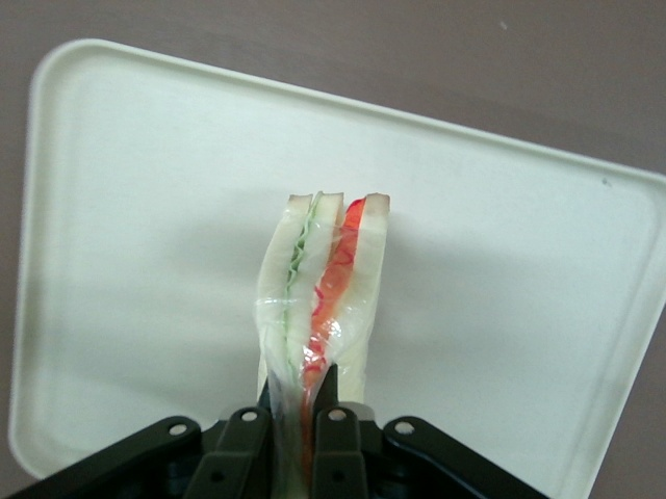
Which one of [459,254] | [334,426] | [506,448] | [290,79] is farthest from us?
[506,448]

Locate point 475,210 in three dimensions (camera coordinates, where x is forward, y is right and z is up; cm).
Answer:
(24.1, 8.3, 2.7)

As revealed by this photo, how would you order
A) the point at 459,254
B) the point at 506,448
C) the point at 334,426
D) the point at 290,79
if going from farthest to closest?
1. the point at 506,448
2. the point at 459,254
3. the point at 290,79
4. the point at 334,426

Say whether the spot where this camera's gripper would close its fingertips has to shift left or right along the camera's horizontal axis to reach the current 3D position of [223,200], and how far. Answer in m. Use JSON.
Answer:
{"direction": "left", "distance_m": 0.053}

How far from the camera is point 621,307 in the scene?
0.848 ft

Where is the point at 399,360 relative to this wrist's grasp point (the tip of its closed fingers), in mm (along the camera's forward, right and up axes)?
(93, 52, -15)

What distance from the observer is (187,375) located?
25.3 cm

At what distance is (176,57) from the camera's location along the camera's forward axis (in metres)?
0.22

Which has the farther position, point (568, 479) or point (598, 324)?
point (568, 479)

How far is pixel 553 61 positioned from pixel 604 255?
0.397 ft

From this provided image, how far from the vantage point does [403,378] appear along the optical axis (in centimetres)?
26.0

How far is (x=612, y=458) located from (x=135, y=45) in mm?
403

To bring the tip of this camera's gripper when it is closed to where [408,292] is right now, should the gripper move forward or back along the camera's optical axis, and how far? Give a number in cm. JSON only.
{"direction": "forward", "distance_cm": 8.5}

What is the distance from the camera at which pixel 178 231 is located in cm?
23.5

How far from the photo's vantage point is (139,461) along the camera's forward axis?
0.10 metres

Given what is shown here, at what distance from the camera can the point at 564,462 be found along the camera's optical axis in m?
0.28

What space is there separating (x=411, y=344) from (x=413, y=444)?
156mm

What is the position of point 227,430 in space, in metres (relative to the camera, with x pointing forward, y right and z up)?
(0.111, -0.030, -0.049)

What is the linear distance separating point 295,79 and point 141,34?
8.4 cm

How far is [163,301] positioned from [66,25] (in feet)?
0.52

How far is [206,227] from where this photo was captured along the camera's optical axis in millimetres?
235

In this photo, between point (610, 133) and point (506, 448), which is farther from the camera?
point (506, 448)

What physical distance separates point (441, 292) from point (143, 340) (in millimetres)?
186

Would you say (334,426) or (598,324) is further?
(598,324)

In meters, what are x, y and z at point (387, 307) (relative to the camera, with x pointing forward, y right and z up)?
(0.249, 0.032, -0.032)

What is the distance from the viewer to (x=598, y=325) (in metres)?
0.26

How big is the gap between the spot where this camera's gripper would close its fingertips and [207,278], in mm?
108
